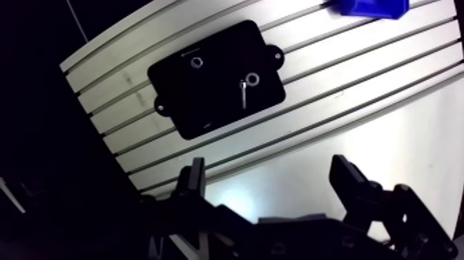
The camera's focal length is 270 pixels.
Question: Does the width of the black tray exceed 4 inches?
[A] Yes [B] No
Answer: A

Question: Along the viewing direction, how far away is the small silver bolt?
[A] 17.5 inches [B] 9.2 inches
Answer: A

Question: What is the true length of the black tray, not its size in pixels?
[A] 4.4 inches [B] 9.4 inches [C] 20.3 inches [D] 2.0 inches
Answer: B

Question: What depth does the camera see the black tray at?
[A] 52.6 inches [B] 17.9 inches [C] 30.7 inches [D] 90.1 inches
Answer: B

